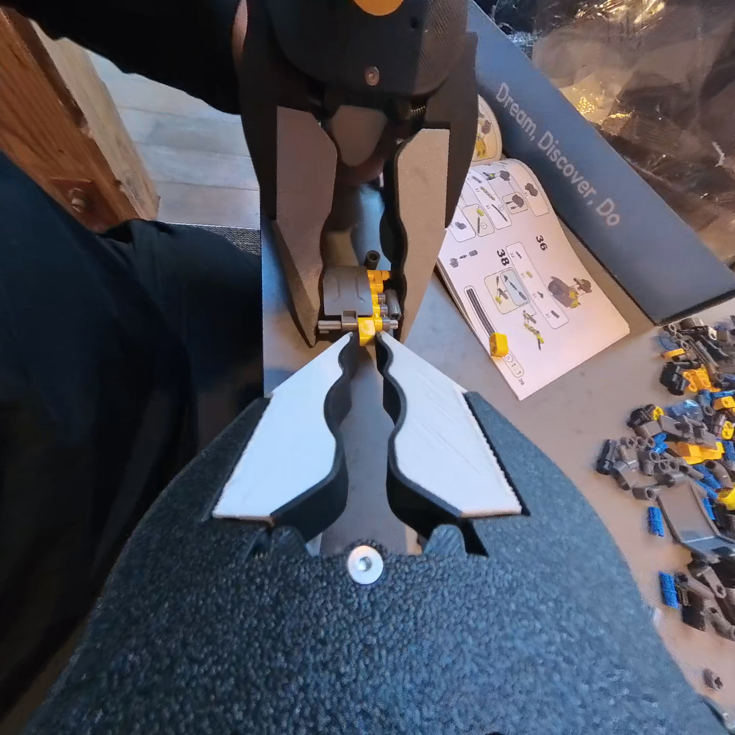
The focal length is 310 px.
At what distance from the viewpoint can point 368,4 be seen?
0.111 meters

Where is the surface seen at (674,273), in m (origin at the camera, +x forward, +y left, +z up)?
(0.222, -0.221, 0.067)

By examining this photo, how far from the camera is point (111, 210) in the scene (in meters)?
0.783

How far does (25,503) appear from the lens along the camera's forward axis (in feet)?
0.407

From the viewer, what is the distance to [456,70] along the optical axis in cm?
12.7

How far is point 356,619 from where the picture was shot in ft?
0.149

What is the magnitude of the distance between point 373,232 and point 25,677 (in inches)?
12.31

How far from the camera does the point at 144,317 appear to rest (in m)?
0.209

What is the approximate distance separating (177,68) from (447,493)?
293 mm

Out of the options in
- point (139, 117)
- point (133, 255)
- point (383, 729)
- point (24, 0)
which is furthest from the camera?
point (139, 117)

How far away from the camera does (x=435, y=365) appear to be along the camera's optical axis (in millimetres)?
191

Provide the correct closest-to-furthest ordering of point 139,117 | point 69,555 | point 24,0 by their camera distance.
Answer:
point 69,555 < point 24,0 < point 139,117

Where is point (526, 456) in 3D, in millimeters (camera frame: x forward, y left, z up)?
(77, -39, -22)

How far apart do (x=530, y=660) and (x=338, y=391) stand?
0.242 ft

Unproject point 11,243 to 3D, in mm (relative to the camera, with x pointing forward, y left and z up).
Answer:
(134, 155, 54)

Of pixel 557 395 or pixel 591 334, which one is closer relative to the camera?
pixel 557 395

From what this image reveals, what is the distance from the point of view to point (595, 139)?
224 millimetres

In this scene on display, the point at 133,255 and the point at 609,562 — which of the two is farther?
the point at 133,255

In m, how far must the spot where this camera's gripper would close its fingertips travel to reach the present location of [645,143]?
0.274

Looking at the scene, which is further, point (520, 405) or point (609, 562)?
point (520, 405)

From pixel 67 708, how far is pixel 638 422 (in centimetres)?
27.2

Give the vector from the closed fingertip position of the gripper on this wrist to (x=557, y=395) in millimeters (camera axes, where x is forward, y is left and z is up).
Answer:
(51, -126, -33)

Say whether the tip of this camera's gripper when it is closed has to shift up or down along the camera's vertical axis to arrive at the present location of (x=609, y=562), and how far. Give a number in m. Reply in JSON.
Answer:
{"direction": "down", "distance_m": 0.049}

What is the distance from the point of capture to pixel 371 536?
15.0 cm

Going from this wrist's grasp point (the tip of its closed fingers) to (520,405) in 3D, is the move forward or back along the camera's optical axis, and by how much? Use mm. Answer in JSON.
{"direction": "forward", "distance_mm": 41}

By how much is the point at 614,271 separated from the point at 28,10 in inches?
17.35
